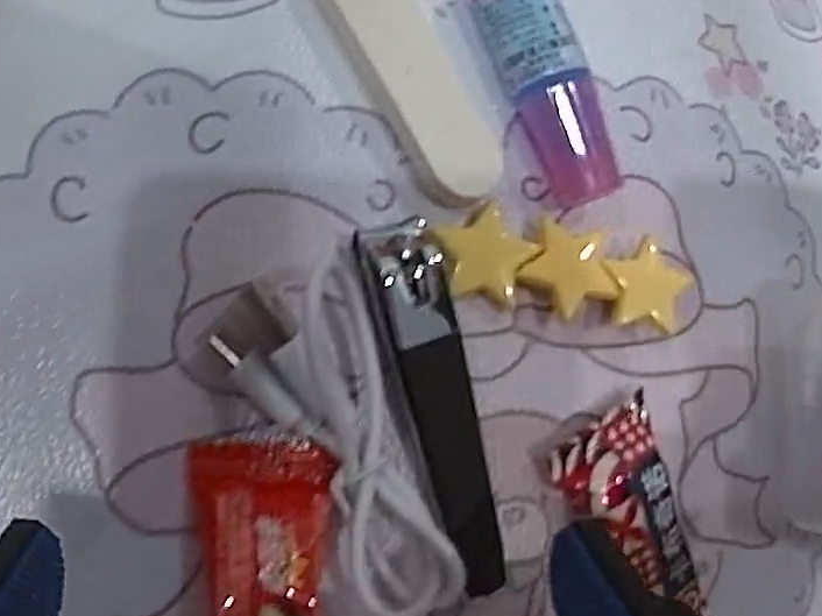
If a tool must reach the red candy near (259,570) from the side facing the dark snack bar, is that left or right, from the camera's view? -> Right.
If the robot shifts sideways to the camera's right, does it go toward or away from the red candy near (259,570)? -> Away from.
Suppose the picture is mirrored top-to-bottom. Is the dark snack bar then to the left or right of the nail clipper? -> Right.
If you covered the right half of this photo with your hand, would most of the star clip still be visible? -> No.
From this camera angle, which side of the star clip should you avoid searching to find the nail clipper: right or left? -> Right.
